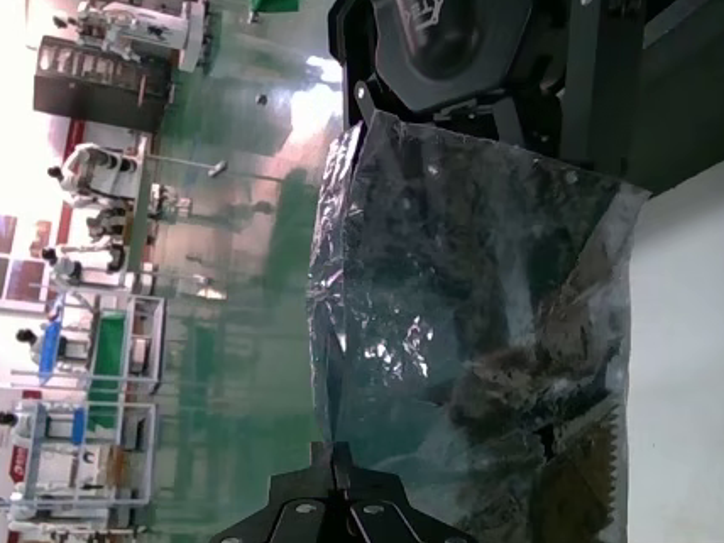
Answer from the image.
Relative to the spot at 266,273, the spot at 249,66 is further back by 0.98 m.
The camera is separated from the spot at 210,173 by 5.57 m.
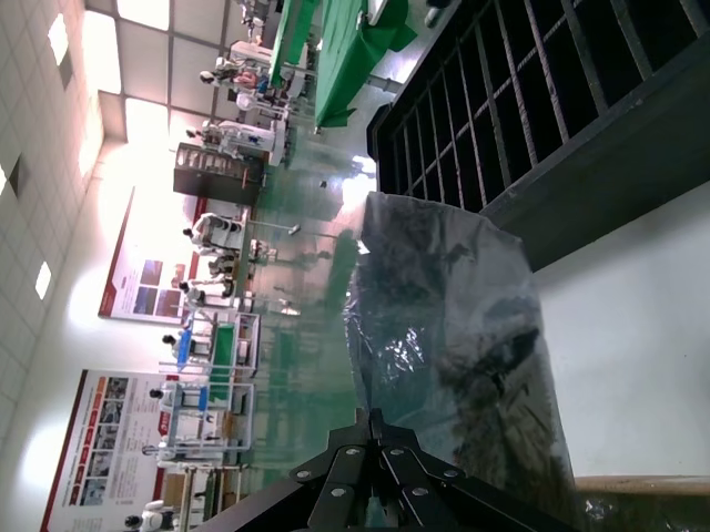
The camera is separated from the container @ 533,100 by 0.45 m.
